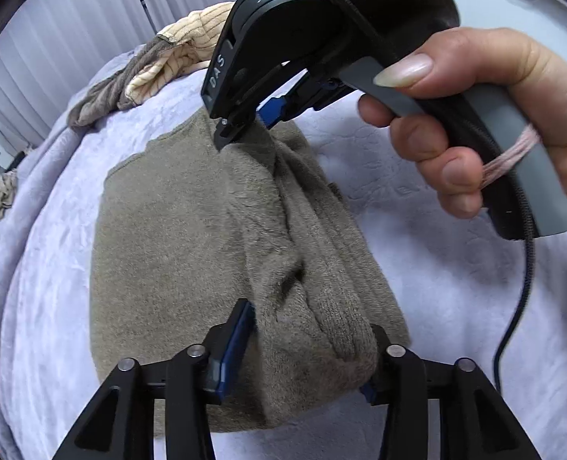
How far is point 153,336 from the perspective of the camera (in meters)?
0.129

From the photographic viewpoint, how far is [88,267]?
21.9cm

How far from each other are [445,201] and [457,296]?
0.253ft

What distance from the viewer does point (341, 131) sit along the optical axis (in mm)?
218

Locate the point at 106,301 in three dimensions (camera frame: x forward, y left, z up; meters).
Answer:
(0.148, 0.139, -0.053)

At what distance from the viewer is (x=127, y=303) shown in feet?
0.472

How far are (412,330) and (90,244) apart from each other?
1.111ft

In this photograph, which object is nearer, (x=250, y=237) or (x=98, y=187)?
(x=250, y=237)

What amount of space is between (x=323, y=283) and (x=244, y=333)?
1.63 inches

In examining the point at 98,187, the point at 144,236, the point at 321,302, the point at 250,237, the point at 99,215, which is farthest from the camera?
the point at 98,187

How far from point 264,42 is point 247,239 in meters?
0.094

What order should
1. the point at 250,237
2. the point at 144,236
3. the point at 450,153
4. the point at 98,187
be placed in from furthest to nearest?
the point at 98,187 > the point at 144,236 > the point at 250,237 > the point at 450,153

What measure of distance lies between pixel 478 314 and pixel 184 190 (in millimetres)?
235

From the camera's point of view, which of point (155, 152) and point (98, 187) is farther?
point (98, 187)

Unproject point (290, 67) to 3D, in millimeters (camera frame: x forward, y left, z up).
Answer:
(103, -2, 82)

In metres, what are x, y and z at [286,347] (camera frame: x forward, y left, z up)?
(0.092, -0.001, -0.048)

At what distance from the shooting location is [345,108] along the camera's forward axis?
0.234m

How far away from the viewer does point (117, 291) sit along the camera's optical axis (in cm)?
15.1

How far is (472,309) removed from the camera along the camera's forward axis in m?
0.115

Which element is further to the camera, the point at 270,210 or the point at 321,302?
the point at 270,210

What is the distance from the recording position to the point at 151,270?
155 millimetres

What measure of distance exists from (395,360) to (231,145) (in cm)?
15.5

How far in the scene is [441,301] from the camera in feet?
0.411
